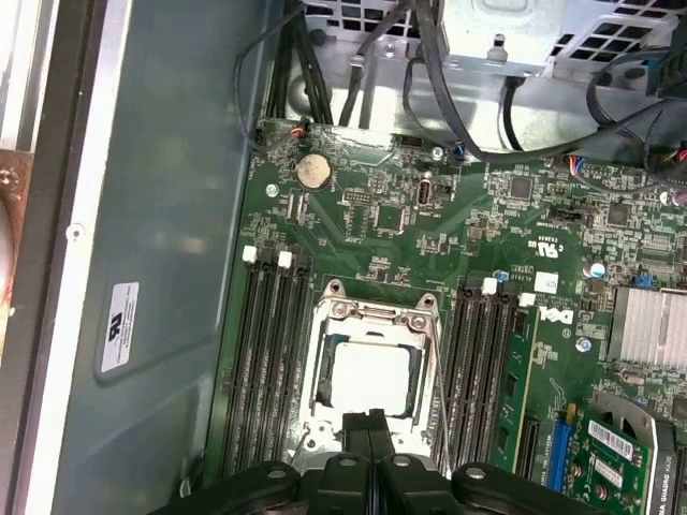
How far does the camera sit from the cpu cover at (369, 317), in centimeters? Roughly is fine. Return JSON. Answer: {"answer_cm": 25}
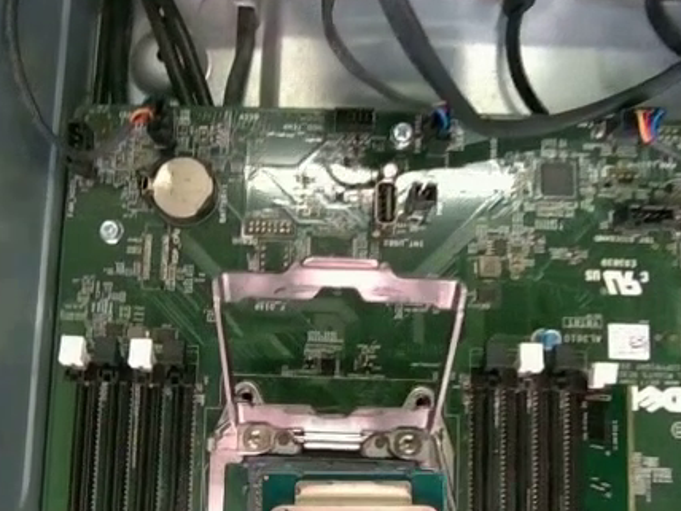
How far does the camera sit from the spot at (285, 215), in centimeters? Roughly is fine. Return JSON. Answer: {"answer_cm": 21}
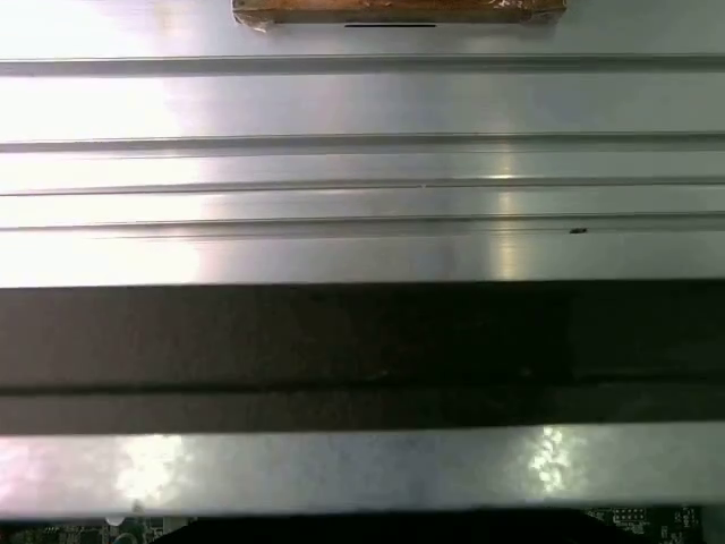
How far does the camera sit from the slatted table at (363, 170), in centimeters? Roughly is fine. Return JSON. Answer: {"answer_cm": 22}
